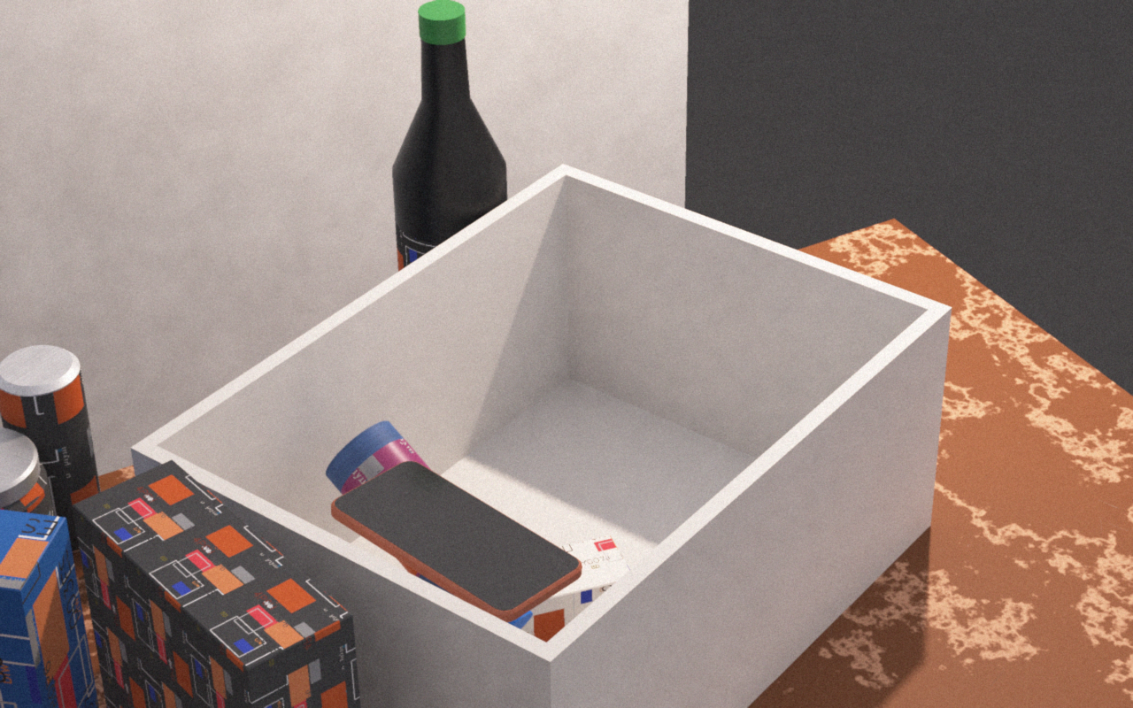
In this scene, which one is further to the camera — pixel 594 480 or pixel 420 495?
pixel 594 480

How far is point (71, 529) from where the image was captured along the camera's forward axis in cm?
146.8

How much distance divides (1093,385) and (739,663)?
1.424ft

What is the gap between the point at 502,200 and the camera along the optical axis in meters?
1.515

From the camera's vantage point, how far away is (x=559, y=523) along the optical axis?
1498 mm

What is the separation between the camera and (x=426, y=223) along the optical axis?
4.925 ft

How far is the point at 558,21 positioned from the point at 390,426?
684 mm

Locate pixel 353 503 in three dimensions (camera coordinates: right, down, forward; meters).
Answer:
(-0.122, 0.086, 1.314)

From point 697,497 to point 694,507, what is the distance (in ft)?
0.035

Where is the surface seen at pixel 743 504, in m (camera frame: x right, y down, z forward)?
(0.097, 0.083, 1.257)

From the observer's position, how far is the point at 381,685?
124.5 centimetres

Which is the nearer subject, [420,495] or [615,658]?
[615,658]

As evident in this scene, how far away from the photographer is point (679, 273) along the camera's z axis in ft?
4.977

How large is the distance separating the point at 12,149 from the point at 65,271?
12.2cm

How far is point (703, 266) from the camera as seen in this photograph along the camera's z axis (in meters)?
1.501

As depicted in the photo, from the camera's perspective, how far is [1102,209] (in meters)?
3.298

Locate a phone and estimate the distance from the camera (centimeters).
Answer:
[457,541], 128.9 centimeters

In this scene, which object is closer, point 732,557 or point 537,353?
point 732,557
